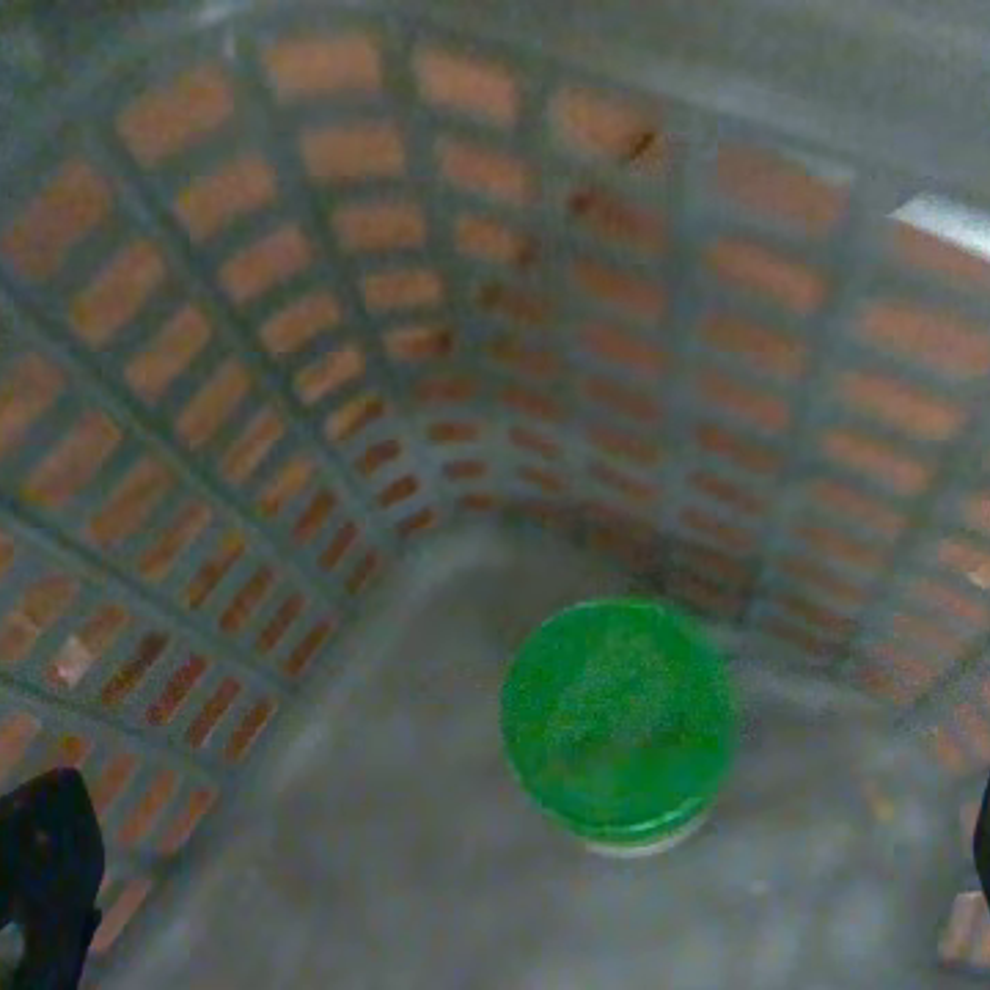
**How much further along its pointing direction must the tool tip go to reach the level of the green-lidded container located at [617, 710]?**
Close to 13.0 centimeters.

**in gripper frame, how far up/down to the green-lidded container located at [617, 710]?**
Shift 9.4 centimeters down.

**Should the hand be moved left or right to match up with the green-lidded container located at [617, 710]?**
Right.

